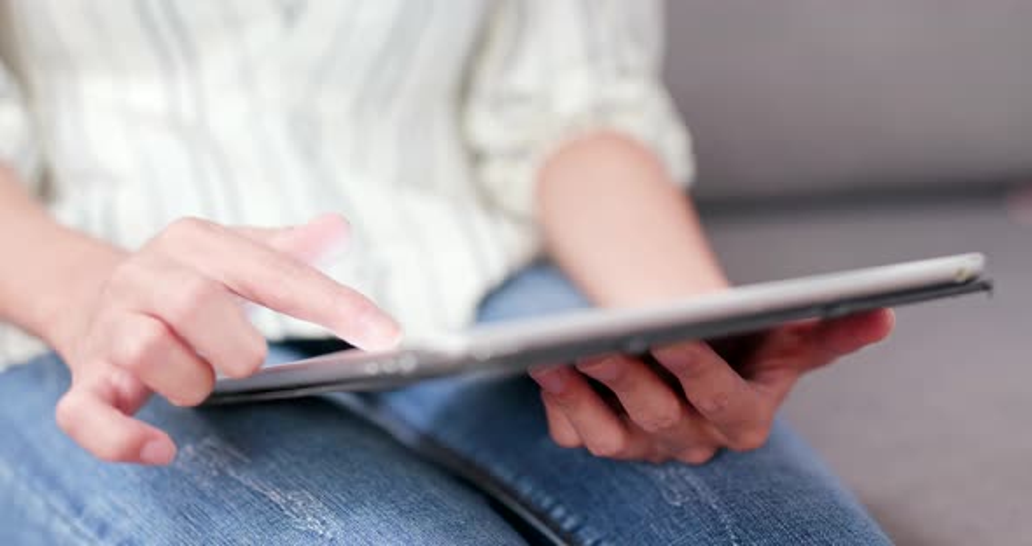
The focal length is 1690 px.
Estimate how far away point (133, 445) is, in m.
0.561
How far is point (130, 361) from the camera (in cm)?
56.1
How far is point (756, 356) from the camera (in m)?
0.660
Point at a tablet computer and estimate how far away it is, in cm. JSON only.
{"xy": [613, 328], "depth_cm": 48.6}
